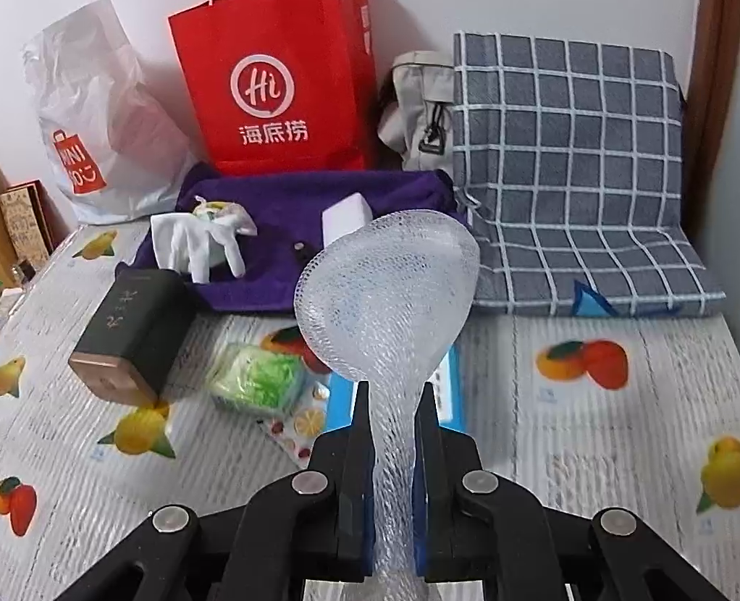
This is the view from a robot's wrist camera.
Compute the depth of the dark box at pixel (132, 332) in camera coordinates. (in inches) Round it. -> approximately 14 inches
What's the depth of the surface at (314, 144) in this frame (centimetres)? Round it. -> approximately 54 centimetres
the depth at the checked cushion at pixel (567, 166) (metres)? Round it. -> approximately 0.43 metres
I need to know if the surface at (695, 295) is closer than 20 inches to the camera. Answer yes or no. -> yes
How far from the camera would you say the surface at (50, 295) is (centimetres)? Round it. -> approximately 51 centimetres
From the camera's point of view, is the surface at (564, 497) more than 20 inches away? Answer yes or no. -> no
